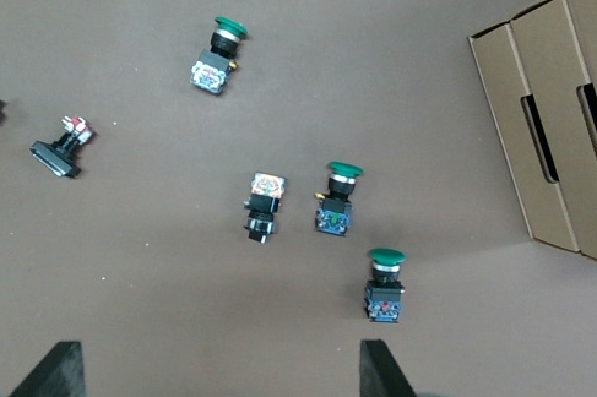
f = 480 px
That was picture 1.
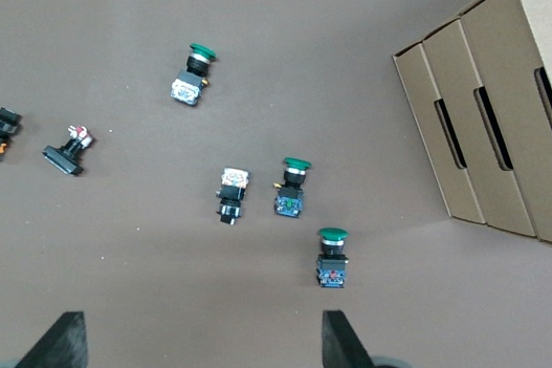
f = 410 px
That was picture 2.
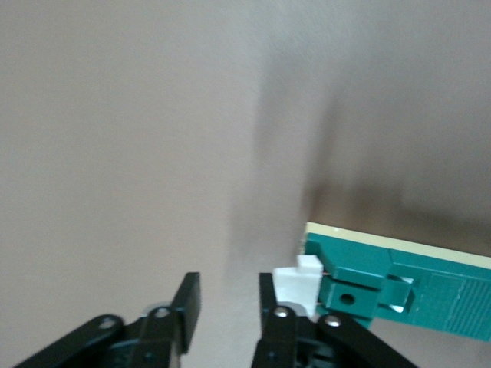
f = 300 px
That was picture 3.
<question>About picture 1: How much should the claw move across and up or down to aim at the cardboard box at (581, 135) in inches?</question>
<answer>right by 11.3 inches, up by 2.9 inches</answer>
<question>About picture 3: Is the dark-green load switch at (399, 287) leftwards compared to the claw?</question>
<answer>no</answer>
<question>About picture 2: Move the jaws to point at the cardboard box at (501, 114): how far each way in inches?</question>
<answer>right by 10.7 inches, up by 3.7 inches</answer>
